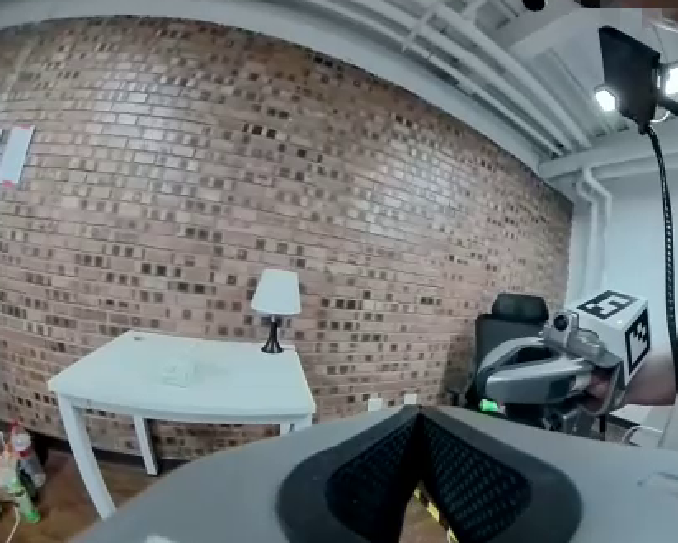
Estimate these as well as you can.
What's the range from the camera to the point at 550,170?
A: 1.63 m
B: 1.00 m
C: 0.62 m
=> A
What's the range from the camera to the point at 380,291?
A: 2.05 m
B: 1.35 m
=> B
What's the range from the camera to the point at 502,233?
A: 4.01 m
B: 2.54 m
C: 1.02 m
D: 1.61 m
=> D
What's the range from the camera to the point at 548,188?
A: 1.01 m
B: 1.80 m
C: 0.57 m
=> B
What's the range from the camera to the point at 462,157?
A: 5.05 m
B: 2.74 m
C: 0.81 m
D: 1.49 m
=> D
